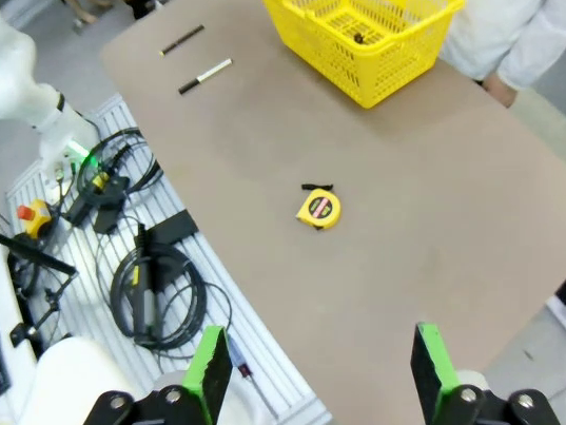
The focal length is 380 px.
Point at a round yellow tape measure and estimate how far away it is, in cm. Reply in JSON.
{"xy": [320, 209], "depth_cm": 62.4}
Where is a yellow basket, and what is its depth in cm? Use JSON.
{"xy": [367, 21], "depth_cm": 78.2}
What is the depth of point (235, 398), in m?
0.677
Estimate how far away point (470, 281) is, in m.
0.536
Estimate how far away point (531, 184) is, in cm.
56.3
